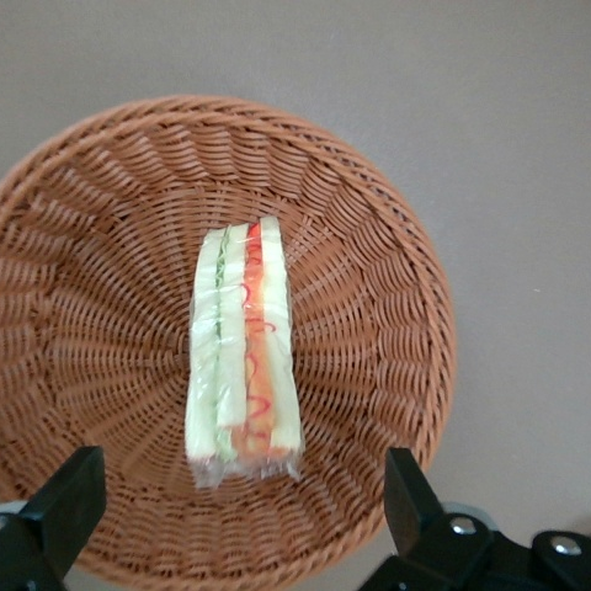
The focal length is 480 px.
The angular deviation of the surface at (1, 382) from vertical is 33°.
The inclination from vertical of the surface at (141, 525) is 35°.
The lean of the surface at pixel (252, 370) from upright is 41°.
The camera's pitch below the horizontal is 83°.
